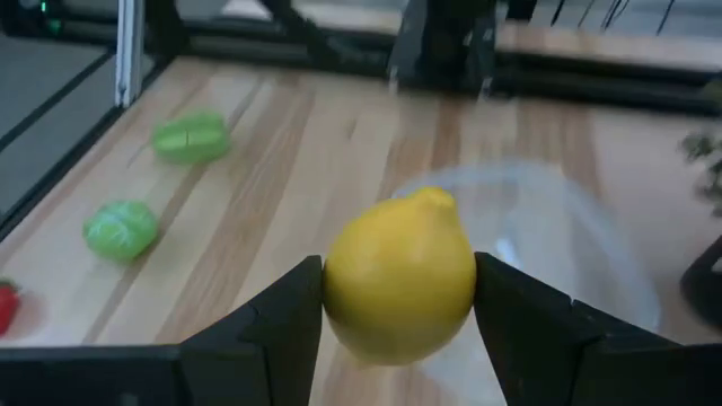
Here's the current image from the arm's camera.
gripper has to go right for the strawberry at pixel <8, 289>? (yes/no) No
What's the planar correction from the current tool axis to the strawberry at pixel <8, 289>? Move the gripper 28 cm left and 10 cm down.
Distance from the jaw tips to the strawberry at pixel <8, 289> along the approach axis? About 14 cm along the axis.
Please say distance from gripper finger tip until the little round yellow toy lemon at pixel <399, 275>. I'd put it at 2 cm.
